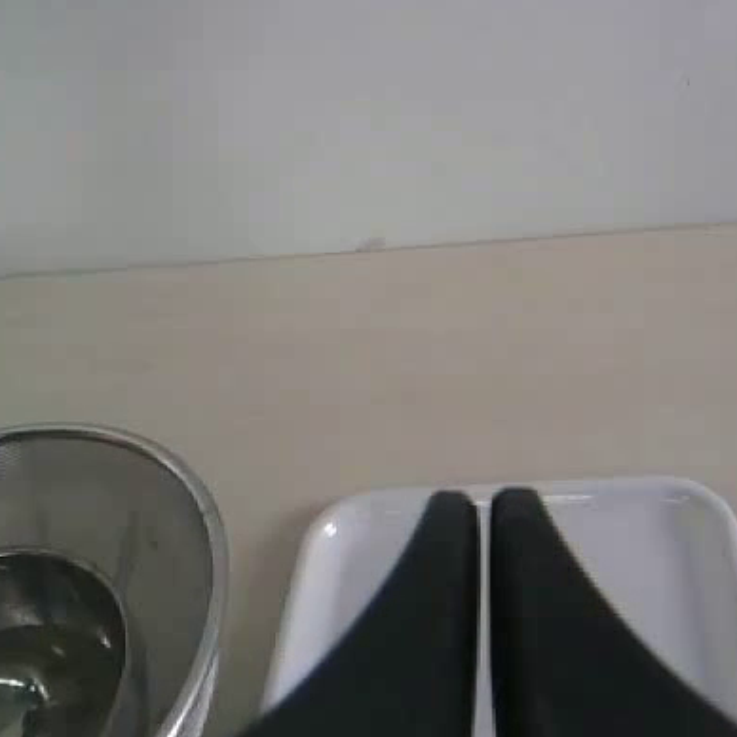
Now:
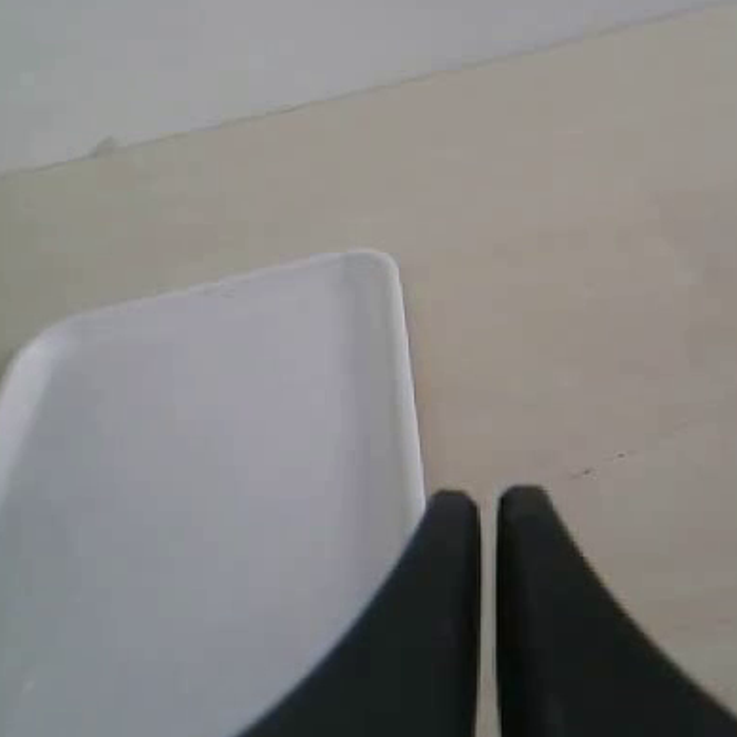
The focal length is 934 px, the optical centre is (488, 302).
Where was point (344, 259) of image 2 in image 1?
[670, 488]
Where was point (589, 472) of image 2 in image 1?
out of view
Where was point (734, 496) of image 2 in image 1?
out of view
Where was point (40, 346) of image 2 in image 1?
[333, 526]
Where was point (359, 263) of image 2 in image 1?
[689, 498]
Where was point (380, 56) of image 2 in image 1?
[687, 197]
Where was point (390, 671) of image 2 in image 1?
on the gripper
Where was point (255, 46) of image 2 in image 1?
[557, 173]
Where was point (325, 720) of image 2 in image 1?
on the gripper
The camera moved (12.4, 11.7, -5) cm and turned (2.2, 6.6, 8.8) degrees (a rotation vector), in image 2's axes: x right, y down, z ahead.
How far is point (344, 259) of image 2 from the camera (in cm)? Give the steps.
Same point in image 1: (670, 488)
Lens distortion: small
With the camera's turn undone = (670, 488) rotated by (-2.2, -6.6, -8.8) degrees = (590, 500)
Parallax in x = 590 - 344 = 246 px
Pixels from centre = 590 - 488 = 102 px
Depth = (focal length * move right - pixels from centre * move ahead) / parallax = (934 * 12.4 - 102 * (-5)) / 246 = (11581.6 - (-510)) / 246 = 12091.6 / 246 = 49.2 cm
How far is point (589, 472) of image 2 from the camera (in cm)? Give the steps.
Same point in image 1: out of view, so can't triangulate
Depth ≈ 35.2 cm
